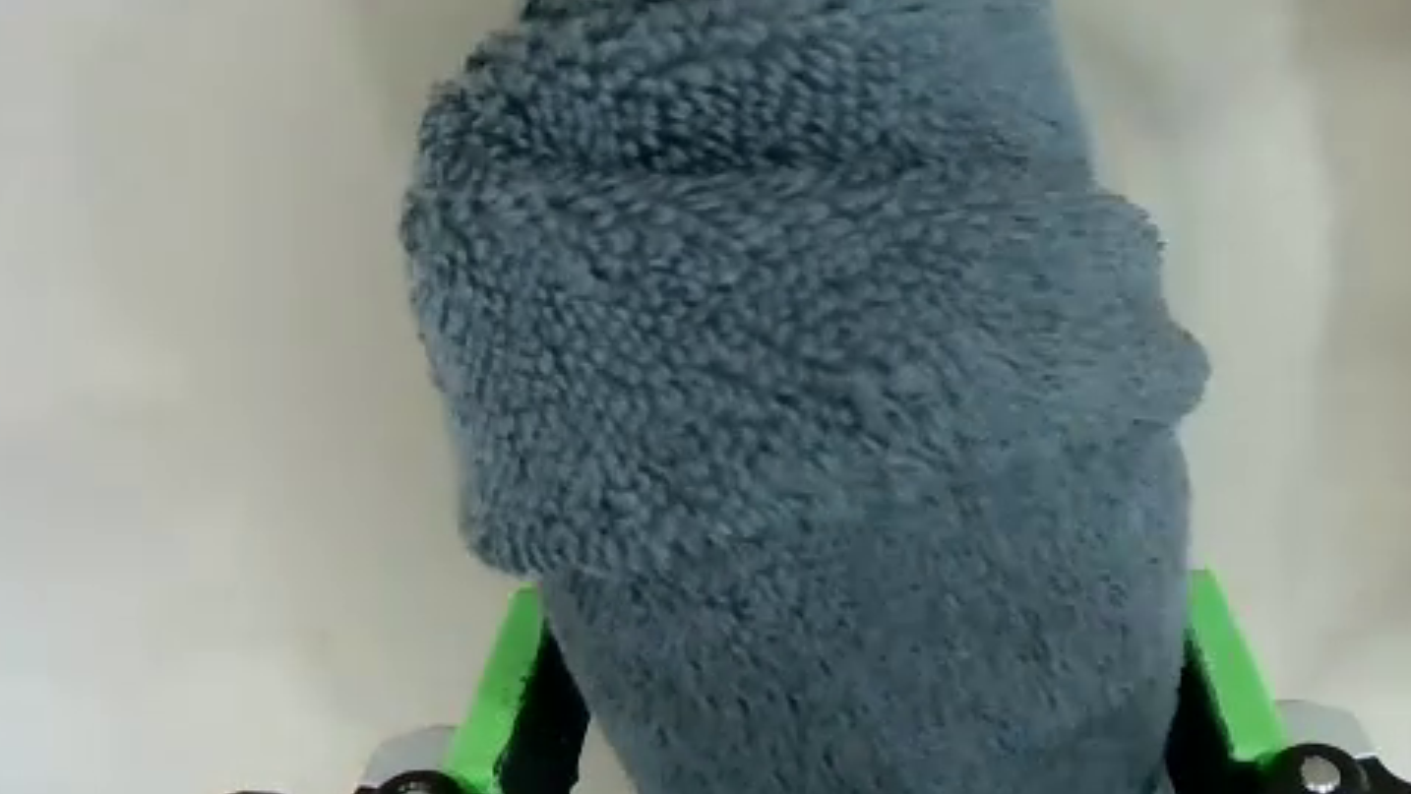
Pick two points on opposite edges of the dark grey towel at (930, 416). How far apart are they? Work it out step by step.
True size ≈ 7.0 cm
Edges: (460, 520), (1204, 356)
Size in the image = √((1204 − 460)² + (520 − 356)²) = 762 px
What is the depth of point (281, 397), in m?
0.134
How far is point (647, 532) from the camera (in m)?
0.084
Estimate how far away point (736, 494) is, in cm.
8.3
